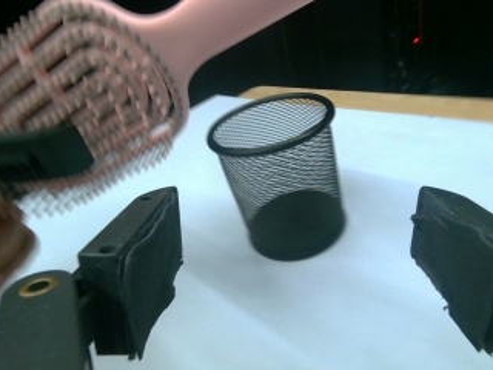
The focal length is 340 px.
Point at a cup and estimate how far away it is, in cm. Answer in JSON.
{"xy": [290, 215], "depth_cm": 22.9}
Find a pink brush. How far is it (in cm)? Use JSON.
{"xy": [93, 65], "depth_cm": 13.3}
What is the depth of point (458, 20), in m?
1.460
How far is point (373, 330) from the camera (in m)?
0.189
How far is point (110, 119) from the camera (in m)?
0.139
